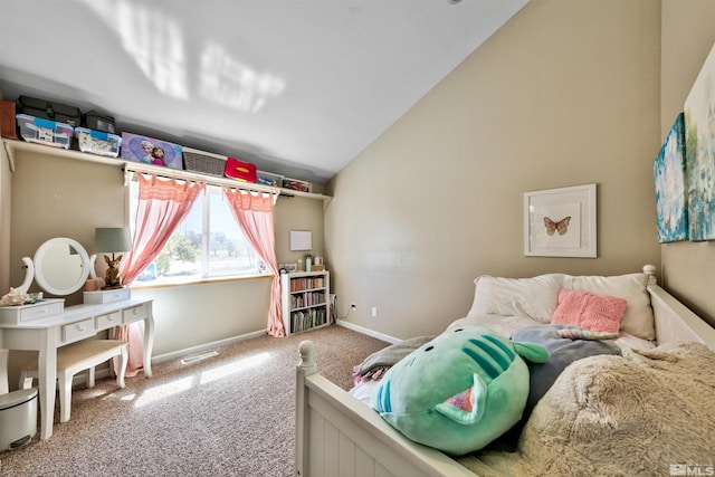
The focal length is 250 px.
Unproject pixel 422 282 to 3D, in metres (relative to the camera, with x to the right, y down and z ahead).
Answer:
(0.76, 0.50, 2.94)

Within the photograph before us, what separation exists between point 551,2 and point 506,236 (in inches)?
77.5

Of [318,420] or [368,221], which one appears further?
[368,221]

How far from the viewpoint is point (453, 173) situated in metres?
2.70

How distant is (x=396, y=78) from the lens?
8.46ft

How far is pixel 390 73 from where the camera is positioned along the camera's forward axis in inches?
98.4

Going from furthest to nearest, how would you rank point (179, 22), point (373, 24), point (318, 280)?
1. point (318, 280)
2. point (373, 24)
3. point (179, 22)

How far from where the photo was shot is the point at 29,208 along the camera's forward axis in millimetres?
2049

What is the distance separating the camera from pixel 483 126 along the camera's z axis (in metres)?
2.49

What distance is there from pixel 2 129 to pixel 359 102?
2845 mm

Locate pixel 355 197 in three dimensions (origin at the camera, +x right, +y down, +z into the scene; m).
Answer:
(-0.02, -0.60, 3.70)

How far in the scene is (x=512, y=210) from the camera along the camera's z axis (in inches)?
91.5

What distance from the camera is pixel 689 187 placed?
102 cm

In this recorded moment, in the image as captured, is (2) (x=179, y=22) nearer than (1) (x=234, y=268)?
Yes

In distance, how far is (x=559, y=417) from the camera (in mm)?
521

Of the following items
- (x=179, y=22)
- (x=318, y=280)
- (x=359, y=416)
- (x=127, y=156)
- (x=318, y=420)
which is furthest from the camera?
(x=318, y=280)

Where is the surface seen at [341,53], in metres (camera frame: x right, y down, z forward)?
(-0.14, -1.61, 2.20)

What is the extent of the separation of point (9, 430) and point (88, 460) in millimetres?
511

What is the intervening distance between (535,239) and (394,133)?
6.49 feet

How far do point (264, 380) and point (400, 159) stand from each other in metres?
2.78

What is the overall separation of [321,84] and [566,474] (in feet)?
9.33

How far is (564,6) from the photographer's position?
2.05 metres

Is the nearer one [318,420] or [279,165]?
[318,420]
